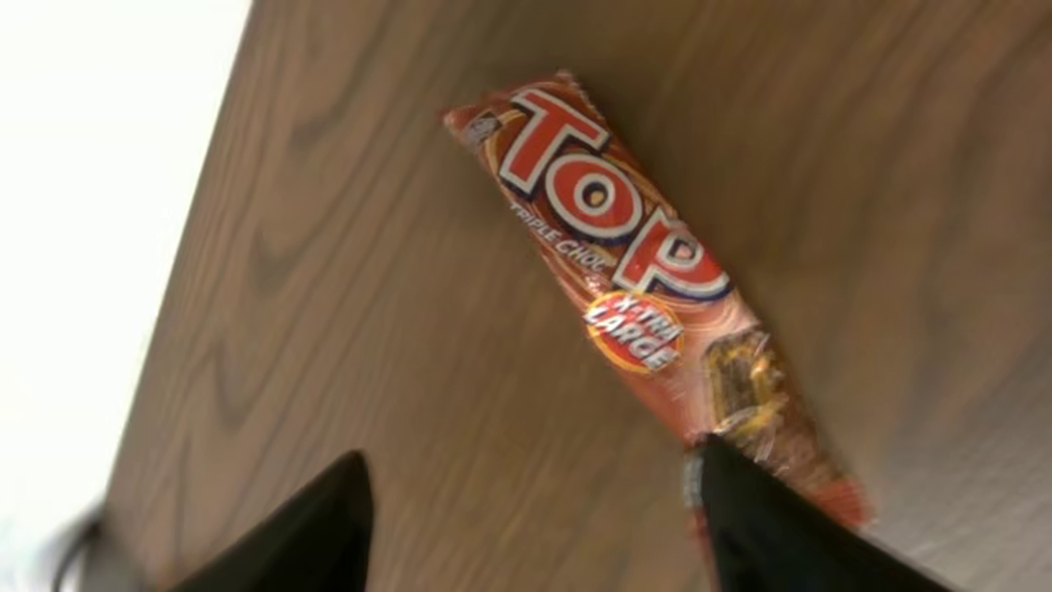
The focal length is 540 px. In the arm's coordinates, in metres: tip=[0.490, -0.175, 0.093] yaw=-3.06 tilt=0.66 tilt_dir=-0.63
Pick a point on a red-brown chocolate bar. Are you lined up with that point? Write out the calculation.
Red-brown chocolate bar: pixel (678, 334)
Where the gripper would land if lowered vertically: (664, 397)
Offset right in the image ≈ 0.006 m
Offset up in the image ≈ 0.022 m
Image right, in the arm's axes = (cos(yaw), sin(yaw)) = (cos(-3.06), sin(-3.06)) = (-0.997, -0.082)
Image up, in the arm's axes = (-sin(yaw), cos(yaw)) = (0.082, -0.997)
Move = offset right * image right + offset up * image up = 0.006 * (-0.997, -0.082) + 0.022 * (0.082, -0.997) = (-0.004, -0.022) m
Goal = tip + move = (0.490, -0.175) + (-0.004, -0.022) = (0.486, -0.197) m
Length of the move = sqrt((-0.004)^2 + (-0.022)^2) = 0.022 m
Lined up (within 0.02 m)? 0.022 >= 0.02, so no
